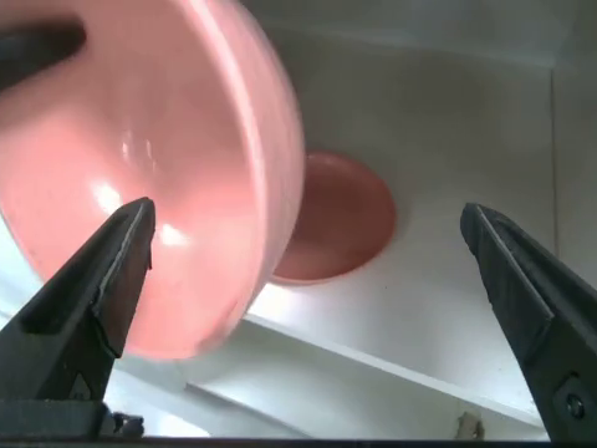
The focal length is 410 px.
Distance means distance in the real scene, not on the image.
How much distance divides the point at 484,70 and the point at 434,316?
1.296 feet

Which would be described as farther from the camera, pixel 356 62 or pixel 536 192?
pixel 356 62

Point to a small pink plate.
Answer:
[351,224]

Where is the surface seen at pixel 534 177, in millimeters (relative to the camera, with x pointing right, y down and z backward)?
(245, -49, -429)

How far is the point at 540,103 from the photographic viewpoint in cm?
51.1

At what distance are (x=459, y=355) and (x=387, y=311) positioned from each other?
2.31 inches

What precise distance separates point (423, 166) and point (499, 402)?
25.2 cm

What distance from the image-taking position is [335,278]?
1.127 ft

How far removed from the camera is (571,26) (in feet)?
1.622

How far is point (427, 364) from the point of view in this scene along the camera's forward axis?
29.2 cm

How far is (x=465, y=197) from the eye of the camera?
41.2 centimetres

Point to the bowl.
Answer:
(133,162)

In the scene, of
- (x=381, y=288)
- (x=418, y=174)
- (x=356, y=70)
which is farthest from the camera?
(x=356, y=70)

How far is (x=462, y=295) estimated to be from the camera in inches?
13.05

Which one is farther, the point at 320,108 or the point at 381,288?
the point at 320,108

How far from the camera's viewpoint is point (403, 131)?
1.599 feet

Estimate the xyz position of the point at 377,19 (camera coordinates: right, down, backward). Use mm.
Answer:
(111, -288, -571)

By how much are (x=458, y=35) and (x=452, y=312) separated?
0.411 meters

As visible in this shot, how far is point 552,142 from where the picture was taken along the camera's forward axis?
1.518 feet
